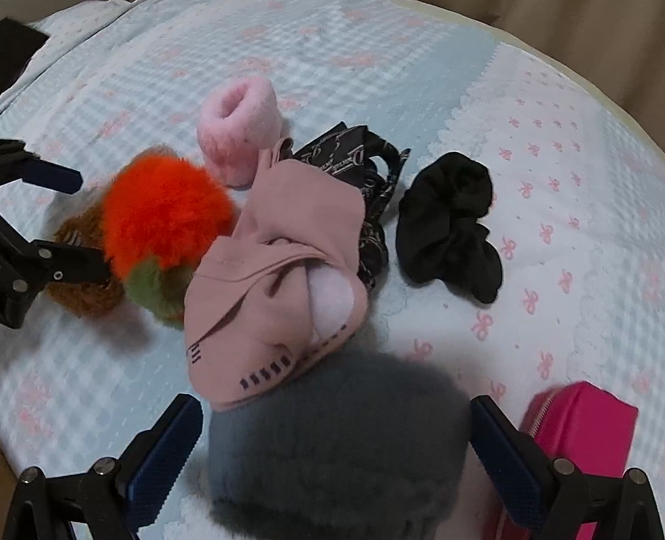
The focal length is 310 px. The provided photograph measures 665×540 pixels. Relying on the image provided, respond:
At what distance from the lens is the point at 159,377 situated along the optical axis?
13.6cm

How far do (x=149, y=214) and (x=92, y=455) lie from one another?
0.135 m

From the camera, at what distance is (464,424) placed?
9.3 cm

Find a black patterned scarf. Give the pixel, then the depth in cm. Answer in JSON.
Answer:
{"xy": [356, 161], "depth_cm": 14.3}

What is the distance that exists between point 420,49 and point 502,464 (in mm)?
391

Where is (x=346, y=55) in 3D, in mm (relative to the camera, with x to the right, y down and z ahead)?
(14, -227, 272)

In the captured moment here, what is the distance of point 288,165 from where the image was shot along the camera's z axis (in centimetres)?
13.0

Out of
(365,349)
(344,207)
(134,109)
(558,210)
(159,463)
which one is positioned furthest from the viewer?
(134,109)

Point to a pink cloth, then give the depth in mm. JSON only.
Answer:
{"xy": [279, 278], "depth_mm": 103}

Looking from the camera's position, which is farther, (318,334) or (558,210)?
(558,210)

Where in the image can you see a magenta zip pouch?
[591, 429]

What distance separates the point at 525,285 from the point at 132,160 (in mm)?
294

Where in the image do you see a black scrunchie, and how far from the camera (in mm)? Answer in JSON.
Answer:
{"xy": [453, 227], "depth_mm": 149}

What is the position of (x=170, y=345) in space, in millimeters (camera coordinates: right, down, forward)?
(-84, 37, 144)

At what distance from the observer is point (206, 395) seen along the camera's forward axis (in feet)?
0.303

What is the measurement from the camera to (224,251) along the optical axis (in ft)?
0.375

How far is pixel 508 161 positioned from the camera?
0.684ft

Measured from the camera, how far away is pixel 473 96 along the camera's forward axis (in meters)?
0.248

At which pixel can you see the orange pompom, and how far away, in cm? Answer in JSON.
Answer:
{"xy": [162, 216], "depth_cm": 12.2}

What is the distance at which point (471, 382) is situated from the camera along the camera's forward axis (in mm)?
139

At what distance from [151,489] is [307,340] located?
6.6 cm

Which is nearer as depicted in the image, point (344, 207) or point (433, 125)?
point (344, 207)
